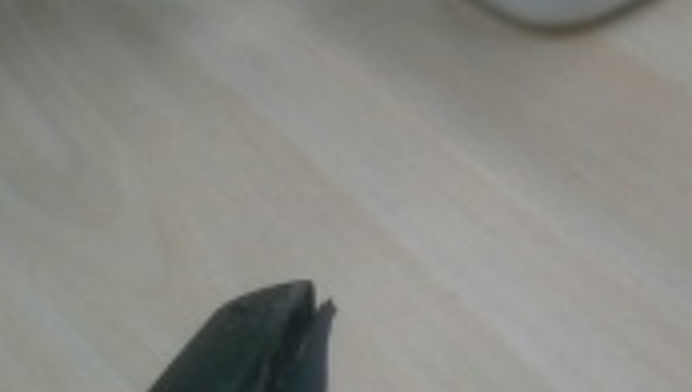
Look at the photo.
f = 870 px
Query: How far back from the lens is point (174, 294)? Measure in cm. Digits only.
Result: 20.6
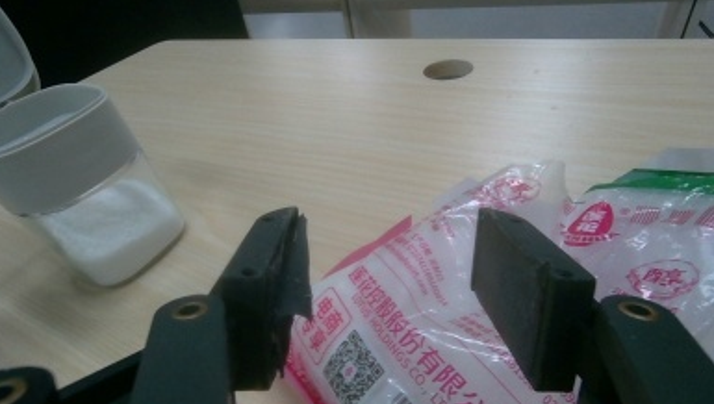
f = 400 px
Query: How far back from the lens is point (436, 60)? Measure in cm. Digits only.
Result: 43.7
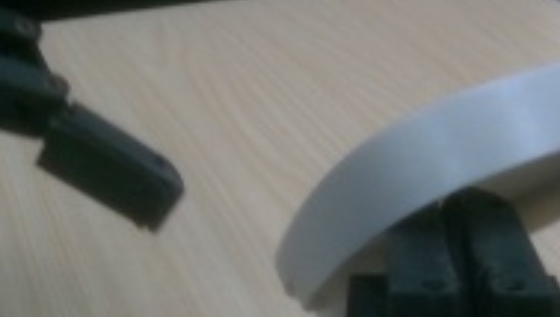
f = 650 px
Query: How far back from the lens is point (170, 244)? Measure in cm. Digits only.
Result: 30.3
